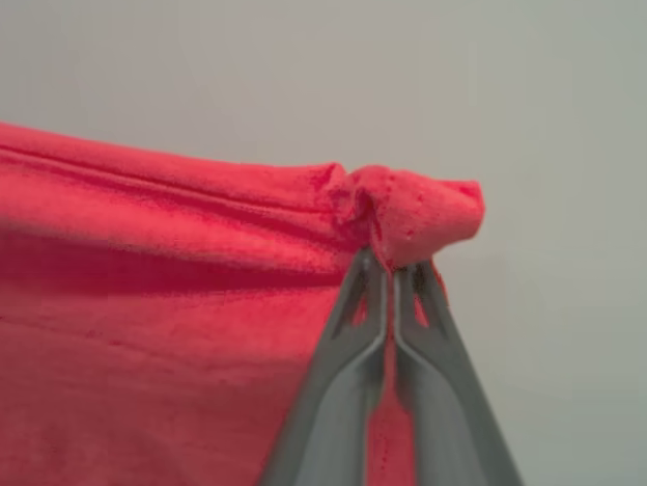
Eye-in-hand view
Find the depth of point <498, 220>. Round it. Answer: approx. 27 centimeters
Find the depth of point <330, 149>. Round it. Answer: approx. 26 centimeters
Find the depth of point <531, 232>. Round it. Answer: approx. 27 centimeters
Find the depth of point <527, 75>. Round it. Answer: approx. 23 centimeters
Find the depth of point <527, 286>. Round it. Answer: approx. 28 centimeters
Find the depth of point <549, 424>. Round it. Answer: approx. 33 centimeters
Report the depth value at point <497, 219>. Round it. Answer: approx. 27 centimeters
